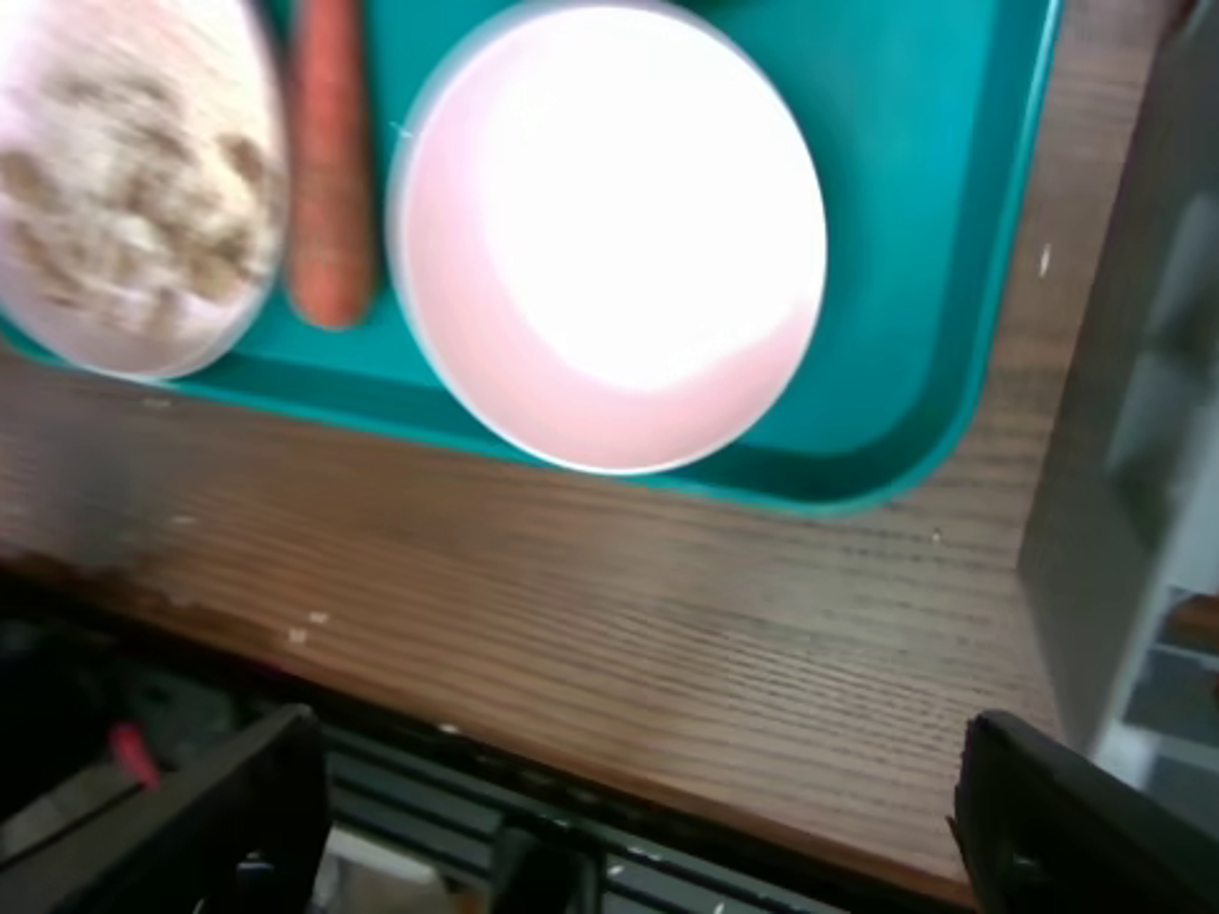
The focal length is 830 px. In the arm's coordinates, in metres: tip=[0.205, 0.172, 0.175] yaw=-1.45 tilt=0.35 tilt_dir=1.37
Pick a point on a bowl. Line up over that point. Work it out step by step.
Bowl: pixel (610, 237)
Going straight down, the gripper lands at: (831, 398)
Offset right in the image ≈ -0.066 m
Offset up in the image ≈ 0.046 m
Image right, in the arm's axes = (cos(yaw), sin(yaw)) = (cos(-1.45), sin(-1.45)) = (0.121, -0.993)
Image up, in the arm's axes = (-sin(yaw), cos(yaw)) = (0.993, 0.121)
Move = offset right × image right + offset up × image up = -0.066 × (0.121, -0.993) + 0.046 × (0.993, 0.121) = (0.038, 0.071) m
Goal = tip + move = (0.205, 0.172) + (0.038, 0.071) = (0.243, 0.243) m
Distance to move = √(0.038² + 0.071²) = 0.081 m
Lined up before the move (within 0.02 m)? 0.081 ≥ 0.02, so no
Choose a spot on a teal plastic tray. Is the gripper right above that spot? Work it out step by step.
Teal plastic tray: pixel (910, 77)
Going straight down, the gripper lands at: (831, 398)
Offset right in the image ≈ 0.014 m
Offset up in the image ≈ 0.090 m
Image right, in the arm's axes = (cos(yaw), sin(yaw)) = (cos(-1.45), sin(-1.45)) = (0.121, -0.993)
Image up, in the arm's axes = (-sin(yaw), cos(yaw)) = (0.993, 0.121)
Move = offset right × image right + offset up × image up = 0.014 × (0.121, -0.993) + 0.090 × (0.993, 0.121) = (0.091, -0.003) m
Goal = tip + move = (0.205, 0.172) + (0.091, -0.003) = (0.296, 0.169) m
Distance to move = √(0.091² + (-0.003)²) = 0.091 m
Lined up (within 0.02 m)? 0.091 ≥ 0.02, so no
